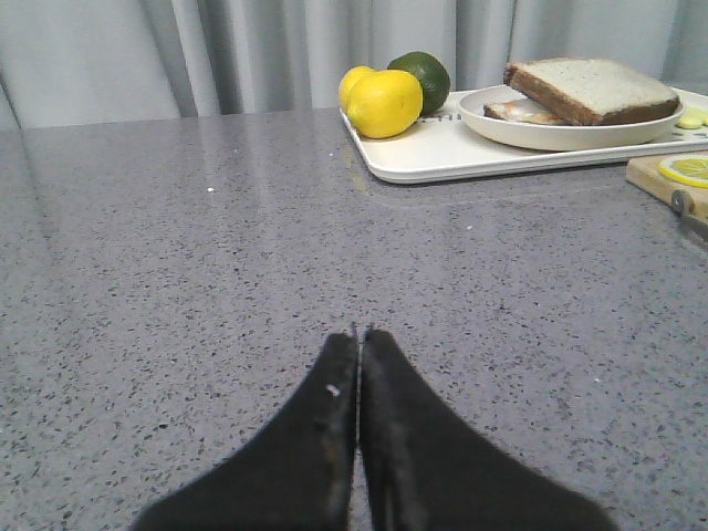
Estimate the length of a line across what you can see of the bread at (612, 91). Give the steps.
Physical size: about 14.2 cm
Endpoints: (519, 91), (674, 91)
Size in the image = 674 - 519 = 155 px
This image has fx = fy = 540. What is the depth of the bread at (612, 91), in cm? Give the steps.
Depth = focal length * physical size / size in the image = 540 * 14.2 / 155 = 49.5 cm
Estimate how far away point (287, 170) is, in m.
0.470
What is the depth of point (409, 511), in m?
0.063
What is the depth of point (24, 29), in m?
0.618
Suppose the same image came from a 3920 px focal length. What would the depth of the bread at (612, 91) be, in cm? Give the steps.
Depth = focal length * physical size / size in the image = 3920 * 14.2 / 155 = 359.1 cm
